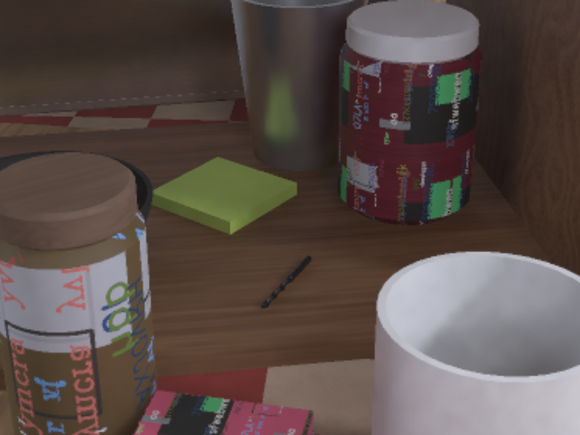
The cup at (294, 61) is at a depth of 0.635 metres.
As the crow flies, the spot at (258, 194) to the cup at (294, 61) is 0.083 metres.
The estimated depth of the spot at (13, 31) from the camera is 0.752 metres.
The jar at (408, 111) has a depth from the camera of 0.574 metres.
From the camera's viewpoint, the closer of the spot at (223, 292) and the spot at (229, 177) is the spot at (223, 292).
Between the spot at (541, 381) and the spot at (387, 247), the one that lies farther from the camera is the spot at (387, 247).
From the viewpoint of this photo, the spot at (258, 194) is 0.630 metres away.
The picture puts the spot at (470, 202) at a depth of 0.638 metres.
